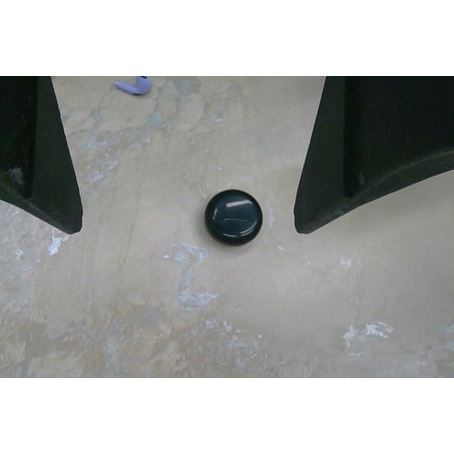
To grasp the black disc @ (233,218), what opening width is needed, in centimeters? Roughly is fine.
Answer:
Best guess: 5 cm.
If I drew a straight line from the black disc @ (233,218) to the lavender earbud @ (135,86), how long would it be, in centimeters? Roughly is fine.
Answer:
Straight line: 16 cm.
